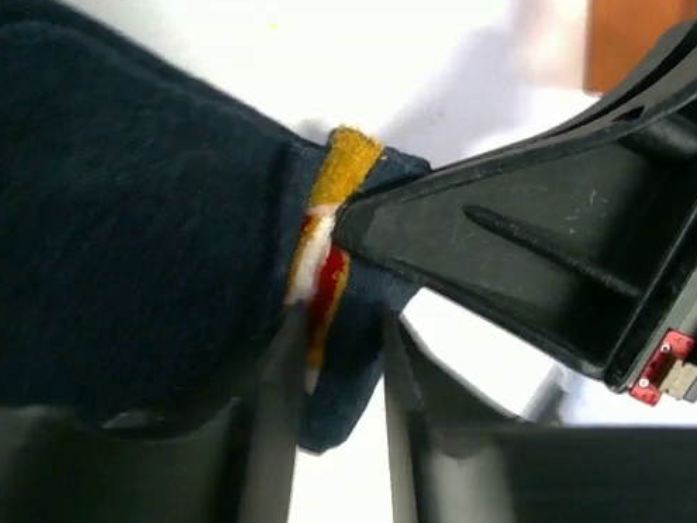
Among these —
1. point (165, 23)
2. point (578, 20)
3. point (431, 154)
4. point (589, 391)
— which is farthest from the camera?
point (589, 391)

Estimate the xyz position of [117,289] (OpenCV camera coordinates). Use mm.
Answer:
(-47, 6, 114)

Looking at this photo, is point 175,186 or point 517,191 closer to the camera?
point 175,186

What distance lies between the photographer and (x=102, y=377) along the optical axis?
0.389 feet

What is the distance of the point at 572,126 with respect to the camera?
152mm

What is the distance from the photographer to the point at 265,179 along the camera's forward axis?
0.456 ft

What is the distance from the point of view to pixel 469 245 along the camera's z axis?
146 mm

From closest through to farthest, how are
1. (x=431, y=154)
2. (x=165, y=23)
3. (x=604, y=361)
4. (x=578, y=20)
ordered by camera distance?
(x=165, y=23), (x=604, y=361), (x=431, y=154), (x=578, y=20)

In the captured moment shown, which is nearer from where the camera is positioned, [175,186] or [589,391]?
[175,186]

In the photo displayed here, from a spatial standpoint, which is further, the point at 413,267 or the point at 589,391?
the point at 589,391

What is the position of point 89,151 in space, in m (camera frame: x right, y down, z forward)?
(-0.048, -0.020, 0.103)

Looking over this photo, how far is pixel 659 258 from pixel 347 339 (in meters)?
0.083

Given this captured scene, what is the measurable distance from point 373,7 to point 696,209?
0.106 metres

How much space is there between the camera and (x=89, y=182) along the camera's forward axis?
104 millimetres

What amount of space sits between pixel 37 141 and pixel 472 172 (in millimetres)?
98

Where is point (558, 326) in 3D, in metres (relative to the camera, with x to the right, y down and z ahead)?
(0.057, 0.018, 0.148)

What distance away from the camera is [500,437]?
40 millimetres

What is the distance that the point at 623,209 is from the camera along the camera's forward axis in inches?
5.55

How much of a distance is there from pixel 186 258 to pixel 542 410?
0.492 metres

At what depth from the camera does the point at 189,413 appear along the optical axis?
0.079 meters

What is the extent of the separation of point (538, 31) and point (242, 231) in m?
0.208

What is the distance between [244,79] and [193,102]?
2.0cm

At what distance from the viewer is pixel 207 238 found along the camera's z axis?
0.427ft
